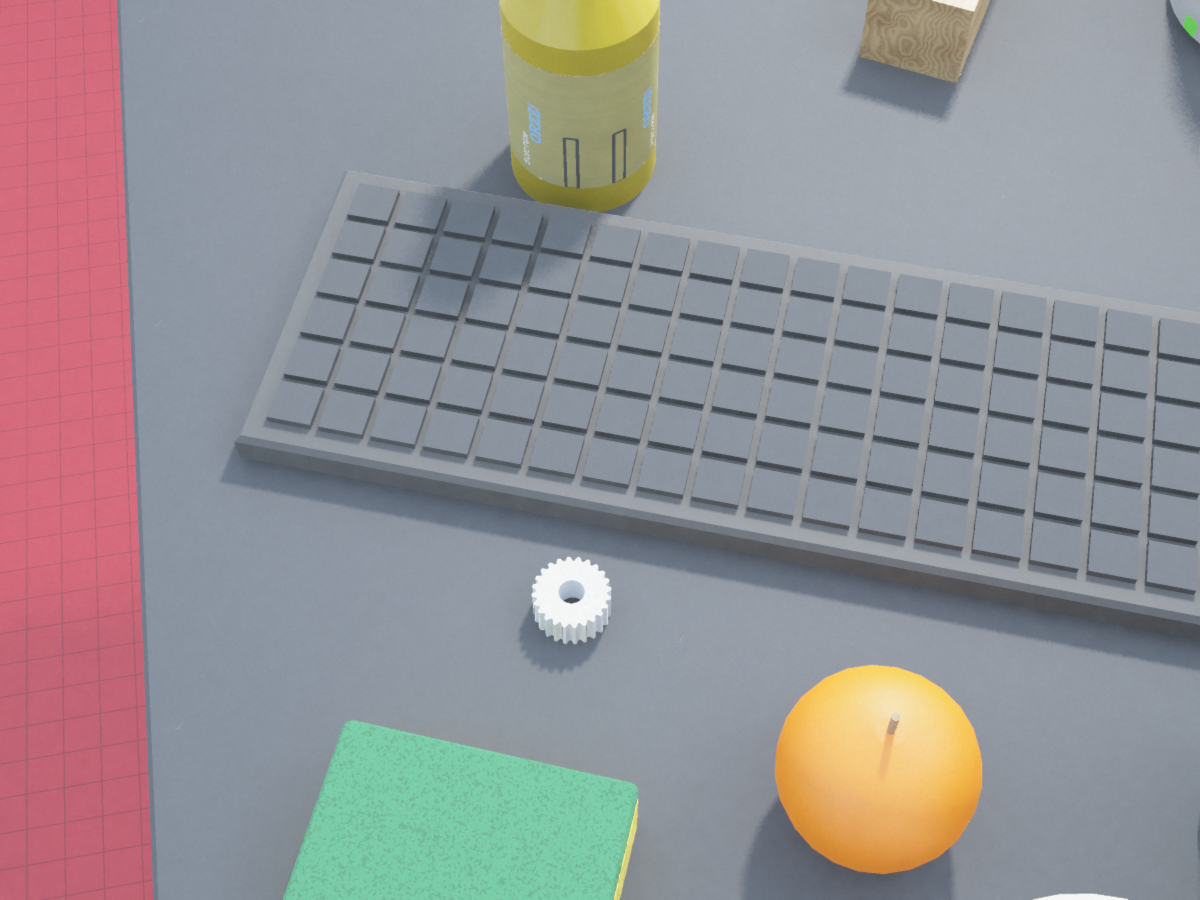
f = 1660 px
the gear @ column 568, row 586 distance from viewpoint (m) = 0.55
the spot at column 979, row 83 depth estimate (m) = 0.69
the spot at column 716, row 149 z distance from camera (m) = 0.67
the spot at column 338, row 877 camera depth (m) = 0.48
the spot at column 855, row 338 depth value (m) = 0.60
